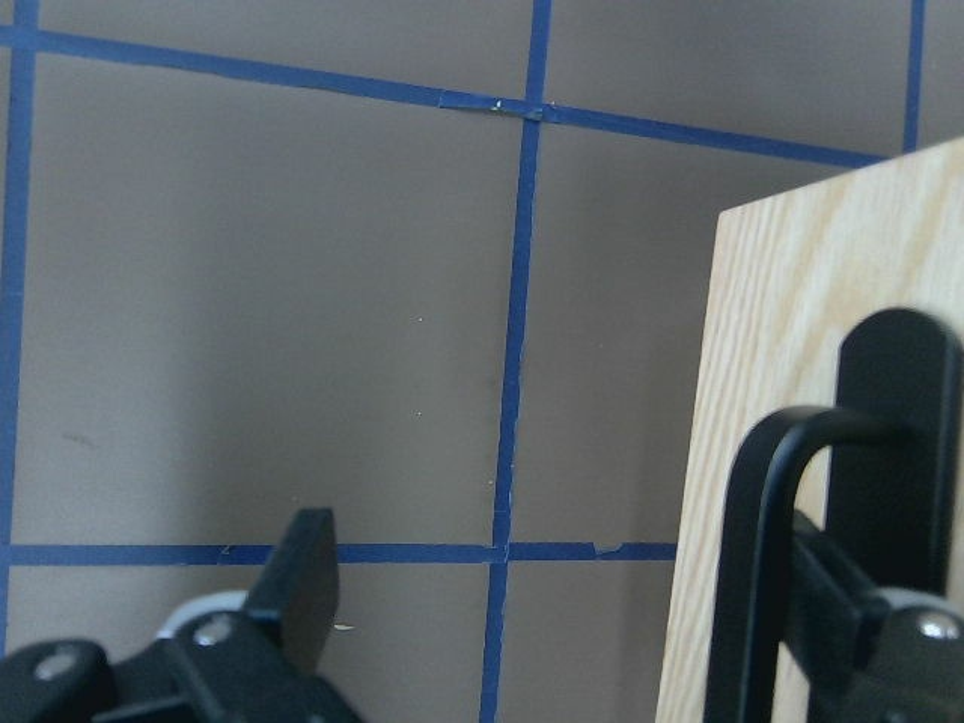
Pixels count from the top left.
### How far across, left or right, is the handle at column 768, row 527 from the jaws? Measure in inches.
right 1.6

